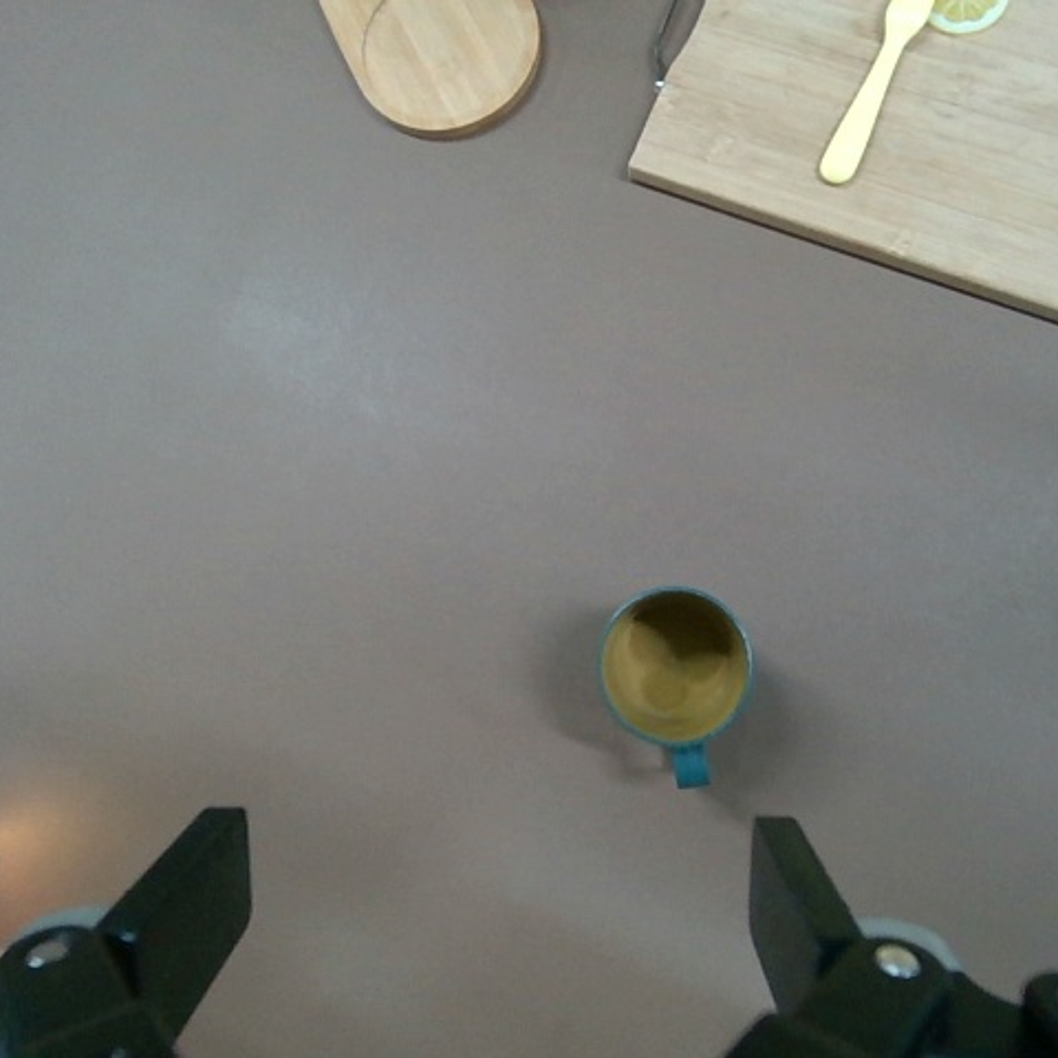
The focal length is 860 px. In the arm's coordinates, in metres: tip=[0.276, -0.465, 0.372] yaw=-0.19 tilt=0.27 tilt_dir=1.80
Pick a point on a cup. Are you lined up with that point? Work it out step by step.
Cup: at (673, 660)
Going straight down, the gripper lands at: (610, 730)
Error right in the image ≈ 0.040 m
Error up in the image ≈ 0.042 m
Image right, in the arm's axes = (cos(yaw), sin(yaw)) = (cos(-0.19), sin(-0.19)) = (0.982, -0.189)
Image up, in the arm's axes = (-sin(yaw), cos(yaw)) = (0.189, 0.982)
Move = error right * image right + error up * image up = 0.040 * (0.982, -0.189) + 0.042 * (0.189, 0.982) = (0.047, 0.034) m
New position = tip + move = (0.276, -0.465) + (0.047, 0.034) = (0.323, -0.431) m
Length of the move = sqrt(0.047^2 + 0.034^2) = 0.058 m
Lined up (within 0.02 m)? 0.058 >= 0.02, so no
